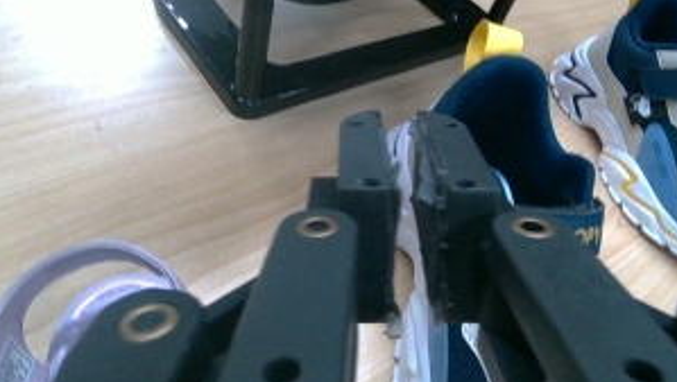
what is distance between the navy sneaker near (x=521, y=150) and pixel (x=275, y=213) Roughly 133 mm
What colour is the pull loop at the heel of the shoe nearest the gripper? Yellow
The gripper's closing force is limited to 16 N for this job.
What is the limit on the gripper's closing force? The closing force is limited to 16 N.
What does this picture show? A black gripper is held over a shoe on a light wood surface, with another shoe, a black frame and a pale purple rounded object nearby.
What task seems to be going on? Picking up or moving a shoe
